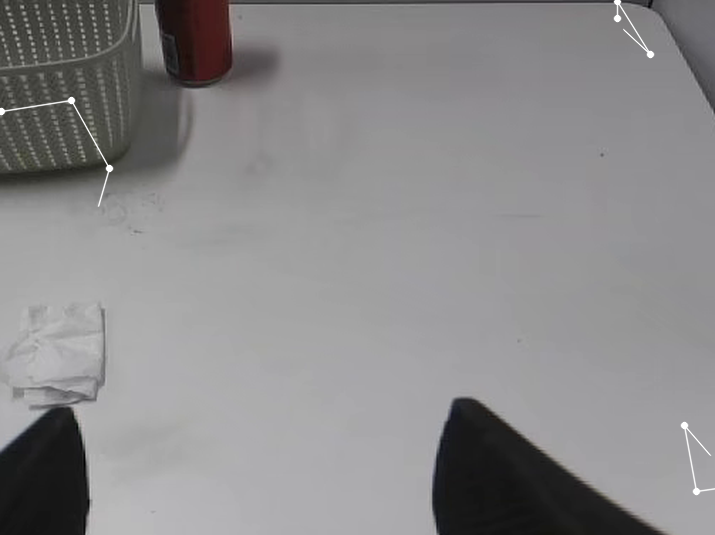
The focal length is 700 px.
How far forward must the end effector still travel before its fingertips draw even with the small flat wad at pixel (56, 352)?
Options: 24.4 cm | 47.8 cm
24.4 cm

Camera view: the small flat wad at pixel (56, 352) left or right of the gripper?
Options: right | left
left

